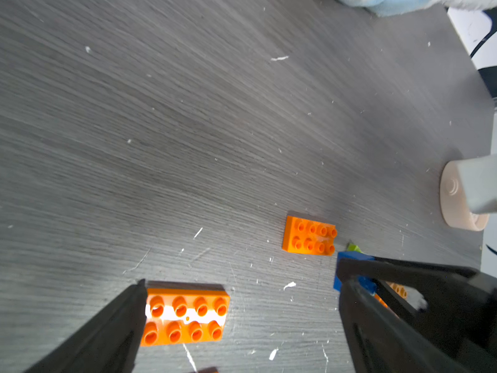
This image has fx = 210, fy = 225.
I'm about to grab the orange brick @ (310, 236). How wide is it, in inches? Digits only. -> 1.2
